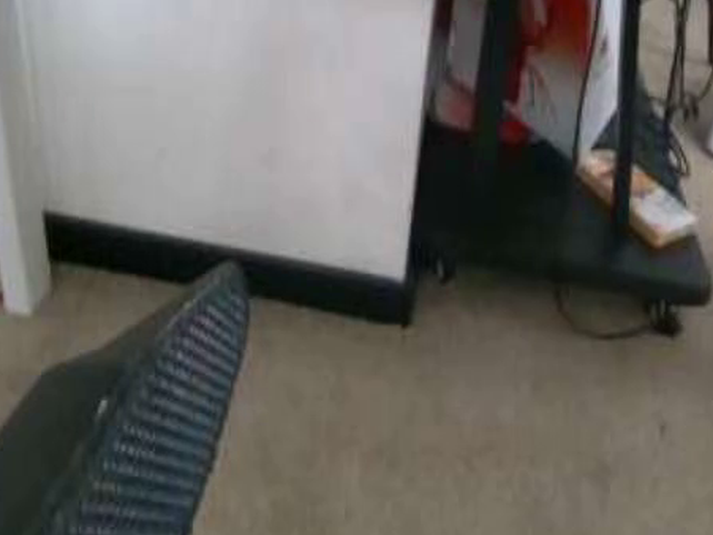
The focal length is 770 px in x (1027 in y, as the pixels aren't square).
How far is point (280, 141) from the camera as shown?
0.919 m

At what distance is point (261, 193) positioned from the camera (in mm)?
952

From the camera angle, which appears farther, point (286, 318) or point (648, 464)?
point (286, 318)

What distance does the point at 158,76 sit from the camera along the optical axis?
905 millimetres

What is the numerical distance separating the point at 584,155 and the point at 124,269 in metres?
0.632

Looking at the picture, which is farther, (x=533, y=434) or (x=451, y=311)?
(x=451, y=311)

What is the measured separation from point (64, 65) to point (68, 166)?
0.321ft

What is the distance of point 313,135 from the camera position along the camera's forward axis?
35.88 inches

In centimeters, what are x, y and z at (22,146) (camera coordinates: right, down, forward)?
(-34.8, -9.8, 89.0)

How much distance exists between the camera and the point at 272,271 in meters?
0.989

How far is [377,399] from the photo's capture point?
0.911m

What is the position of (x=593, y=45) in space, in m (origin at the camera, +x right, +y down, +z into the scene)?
(0.310, -0.217, 0.965)

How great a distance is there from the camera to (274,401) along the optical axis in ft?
2.937

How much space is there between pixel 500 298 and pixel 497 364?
0.365ft

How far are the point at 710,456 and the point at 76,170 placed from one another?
797 millimetres

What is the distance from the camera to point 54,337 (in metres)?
0.937

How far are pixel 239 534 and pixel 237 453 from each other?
79 millimetres

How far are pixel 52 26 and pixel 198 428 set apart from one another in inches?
34.32

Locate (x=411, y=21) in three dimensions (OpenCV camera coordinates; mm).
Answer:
(62, -201, 836)

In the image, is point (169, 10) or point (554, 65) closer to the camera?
point (169, 10)

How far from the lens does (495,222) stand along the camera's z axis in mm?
1041
